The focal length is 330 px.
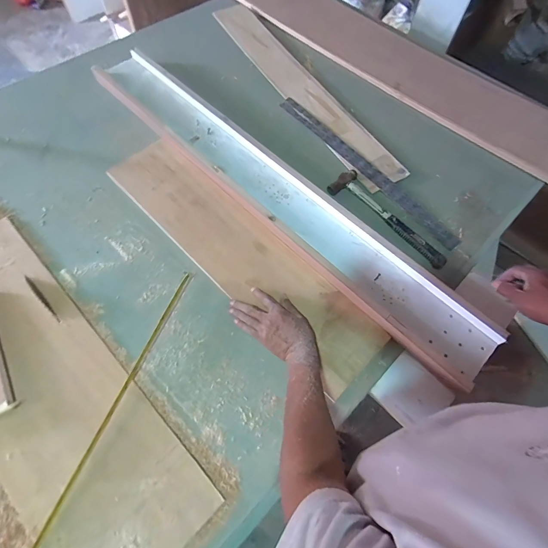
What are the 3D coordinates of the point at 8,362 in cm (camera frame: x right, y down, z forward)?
(-46.7, 15.6, 58.2)

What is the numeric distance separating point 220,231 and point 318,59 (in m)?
0.729

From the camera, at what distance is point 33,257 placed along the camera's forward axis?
0.702 m

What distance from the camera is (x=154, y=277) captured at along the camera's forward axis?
2.274 ft

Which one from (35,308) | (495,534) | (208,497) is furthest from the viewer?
(35,308)

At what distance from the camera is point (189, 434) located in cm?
55.8

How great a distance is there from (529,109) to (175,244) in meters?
1.074

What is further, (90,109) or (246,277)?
(90,109)

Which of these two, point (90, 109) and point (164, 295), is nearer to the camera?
point (164, 295)

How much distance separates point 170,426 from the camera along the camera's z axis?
562 mm

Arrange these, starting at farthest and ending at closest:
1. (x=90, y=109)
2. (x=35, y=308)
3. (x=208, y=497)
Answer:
(x=90, y=109), (x=35, y=308), (x=208, y=497)

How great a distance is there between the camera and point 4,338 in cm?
60.1

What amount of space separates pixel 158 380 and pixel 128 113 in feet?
2.404

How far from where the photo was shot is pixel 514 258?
1.535m

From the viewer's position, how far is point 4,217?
0.752 m

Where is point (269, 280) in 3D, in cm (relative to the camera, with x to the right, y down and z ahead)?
(-0.9, 1.4, 69.0)

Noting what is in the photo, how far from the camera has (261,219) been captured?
29.83 inches

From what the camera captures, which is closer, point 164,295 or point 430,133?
point 164,295

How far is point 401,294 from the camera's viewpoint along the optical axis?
0.679 meters

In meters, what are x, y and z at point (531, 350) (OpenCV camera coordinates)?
(1.139, 0.338, 1.465)

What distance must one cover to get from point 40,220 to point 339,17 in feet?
3.954

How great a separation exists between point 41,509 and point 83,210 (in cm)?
58.0

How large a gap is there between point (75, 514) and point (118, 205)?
59.6 centimetres
